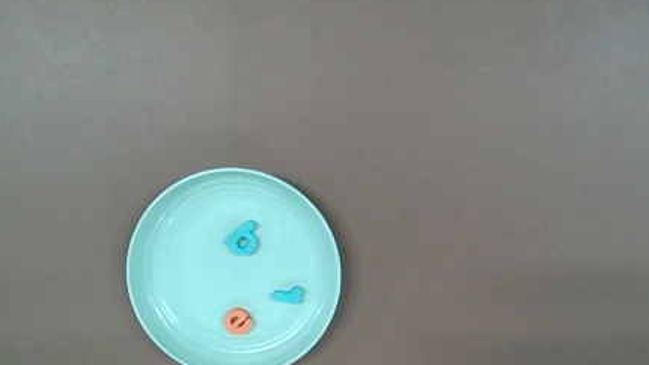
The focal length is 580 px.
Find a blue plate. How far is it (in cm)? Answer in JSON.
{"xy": [232, 257], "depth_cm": 55.5}
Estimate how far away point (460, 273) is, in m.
0.557
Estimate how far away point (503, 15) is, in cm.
52.2
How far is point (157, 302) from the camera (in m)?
0.555
